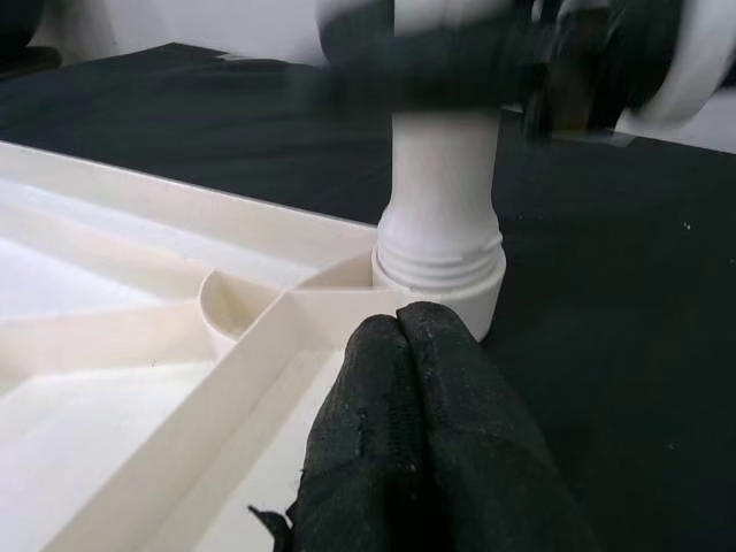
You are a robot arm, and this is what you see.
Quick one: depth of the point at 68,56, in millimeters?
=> 981 millimeters
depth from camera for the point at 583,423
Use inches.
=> 7.9 inches
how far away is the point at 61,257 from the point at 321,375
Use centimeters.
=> 22.5 centimeters
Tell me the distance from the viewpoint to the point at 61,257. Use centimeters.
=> 31.5 centimeters
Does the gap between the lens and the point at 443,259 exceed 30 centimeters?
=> no
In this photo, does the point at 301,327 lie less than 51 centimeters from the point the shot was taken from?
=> yes
